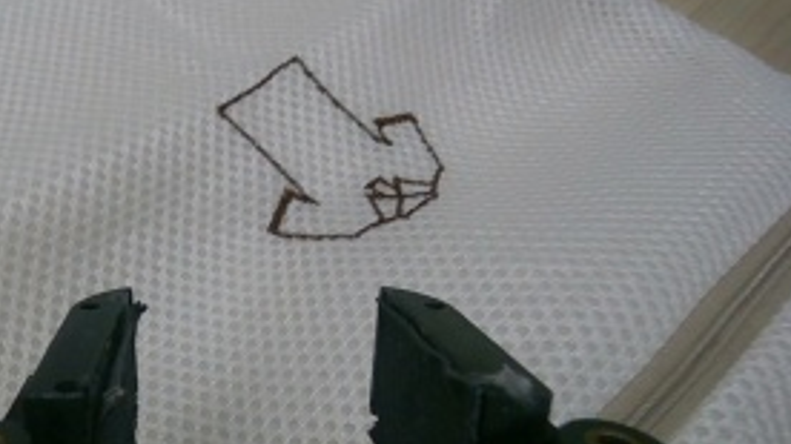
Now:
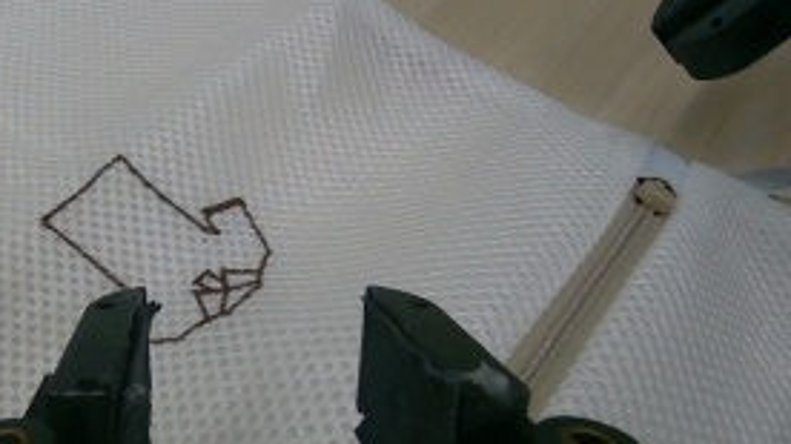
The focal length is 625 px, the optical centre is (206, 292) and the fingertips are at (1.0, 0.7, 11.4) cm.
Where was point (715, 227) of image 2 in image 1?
out of view
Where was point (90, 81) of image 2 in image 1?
out of view
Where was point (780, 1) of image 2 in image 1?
out of view
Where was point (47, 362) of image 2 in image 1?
[216, 247]
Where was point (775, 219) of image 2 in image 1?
out of view
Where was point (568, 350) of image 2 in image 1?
[763, 310]
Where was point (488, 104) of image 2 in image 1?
[674, 49]
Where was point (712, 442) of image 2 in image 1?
out of view
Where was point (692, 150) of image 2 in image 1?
out of view
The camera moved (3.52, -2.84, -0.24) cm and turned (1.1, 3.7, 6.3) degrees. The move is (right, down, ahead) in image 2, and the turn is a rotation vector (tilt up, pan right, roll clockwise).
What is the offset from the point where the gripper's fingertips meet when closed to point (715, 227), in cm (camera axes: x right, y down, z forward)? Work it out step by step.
In image 1: out of view, so can't triangulate
Depth by eye ≈ 19.7 cm
Right of the camera ≈ 16.2 cm
Down from the camera ≈ -2.1 cm
From the fingertips = (right, down, depth) - fingertips = (16.2, -2.1, 19.7) - (1.0, 0.7, 11.4) = (15.2, -2.8, 8.3) cm
Would closing now pinch that exact spot? no
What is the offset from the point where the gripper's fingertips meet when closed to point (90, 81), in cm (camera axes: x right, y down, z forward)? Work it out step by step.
In image 1: out of view, so can't triangulate
Depth by eye ≈ 22.5 cm
Right of the camera = (x - centre x) · depth / focal length = (90 - 206) · 22.5 / 625 = -4.2 cm
Down from the camera = (y - centre y) · depth / focal length = (81 - 292) · 22.5 / 625 = -7.6 cm
From the fingertips = (right, down, depth) - fingertips = (-4.2, -7.6, 22.5) - (1.0, 0.7, 11.4) = (-5.2, -8.3, 11.1) cm
Would closing now pinch that exact spot? no
